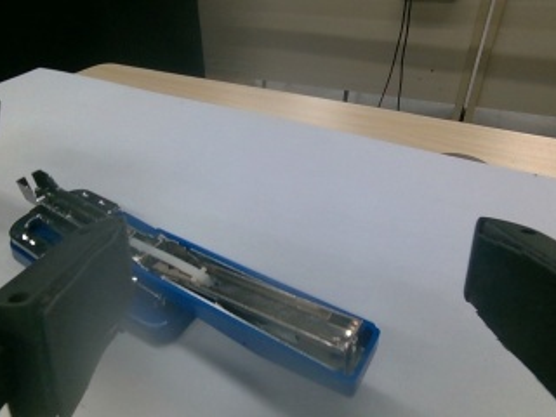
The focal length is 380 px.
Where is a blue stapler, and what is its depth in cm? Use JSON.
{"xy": [313, 337], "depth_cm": 12.7}
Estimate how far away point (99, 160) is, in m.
0.308
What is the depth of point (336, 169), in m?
0.272
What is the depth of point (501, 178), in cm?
24.8
